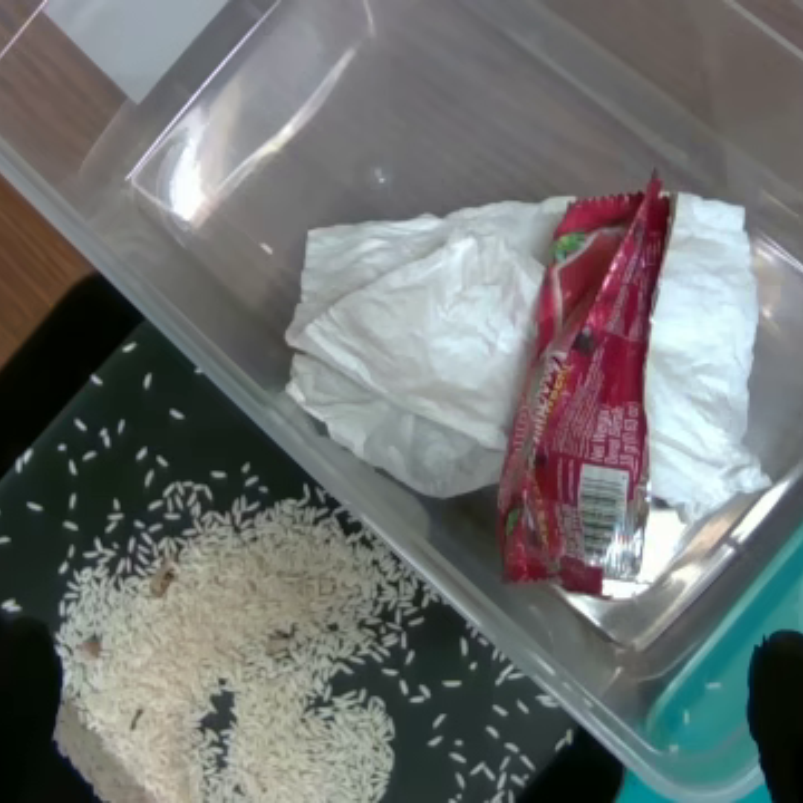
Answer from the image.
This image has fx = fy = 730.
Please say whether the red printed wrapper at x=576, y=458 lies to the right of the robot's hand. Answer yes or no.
yes
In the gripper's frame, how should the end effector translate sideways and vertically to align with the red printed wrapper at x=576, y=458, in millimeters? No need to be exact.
right: 56 millimeters, then down: 50 millimeters
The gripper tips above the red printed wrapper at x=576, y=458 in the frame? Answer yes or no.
no
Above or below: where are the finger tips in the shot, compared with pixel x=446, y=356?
below
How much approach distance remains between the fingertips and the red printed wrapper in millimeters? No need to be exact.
about 137 millimeters
